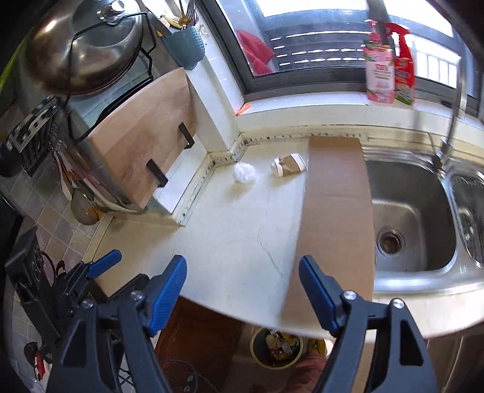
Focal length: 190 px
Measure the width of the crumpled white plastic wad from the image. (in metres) About 0.062 m
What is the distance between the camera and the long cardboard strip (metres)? About 0.362 m
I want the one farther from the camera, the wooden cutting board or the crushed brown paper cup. The crushed brown paper cup
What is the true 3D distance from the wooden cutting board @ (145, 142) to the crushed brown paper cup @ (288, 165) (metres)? About 0.360 m
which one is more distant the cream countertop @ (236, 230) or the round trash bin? The round trash bin
